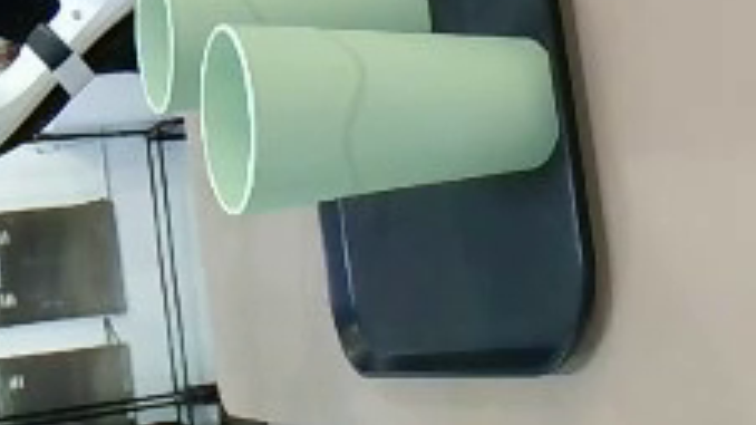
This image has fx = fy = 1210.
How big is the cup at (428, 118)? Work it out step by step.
Real size ≈ 17.1 cm
Endpoints: (202, 118), (556, 118)
Apparent size = 556 - 202 = 354 px
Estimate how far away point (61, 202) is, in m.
4.452
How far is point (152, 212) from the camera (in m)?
4.586
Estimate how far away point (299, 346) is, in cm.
99.4
